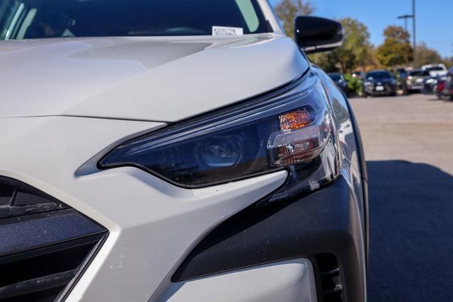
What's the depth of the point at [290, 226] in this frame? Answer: 2.67 meters
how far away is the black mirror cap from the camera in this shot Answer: 3.20 meters
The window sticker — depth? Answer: 3.04 meters
